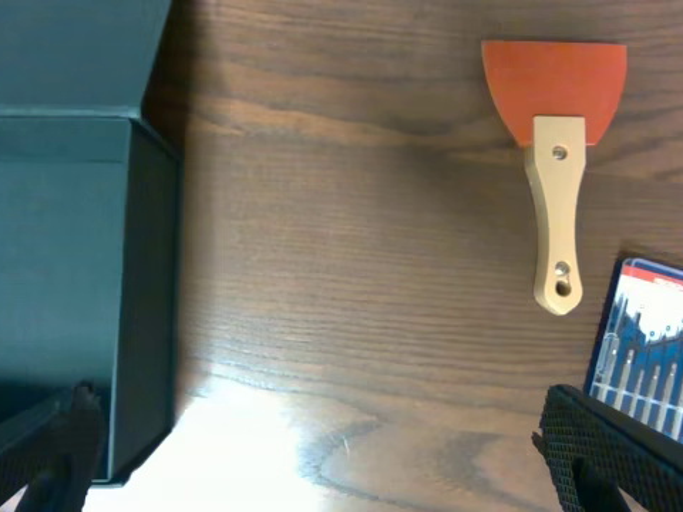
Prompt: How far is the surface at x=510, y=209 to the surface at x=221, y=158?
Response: about 19.7 centimetres

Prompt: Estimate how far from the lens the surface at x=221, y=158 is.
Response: about 30.7 centimetres

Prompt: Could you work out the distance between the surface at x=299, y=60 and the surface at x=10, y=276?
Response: about 24.1 centimetres

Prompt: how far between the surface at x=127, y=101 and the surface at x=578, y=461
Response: about 23.7 centimetres

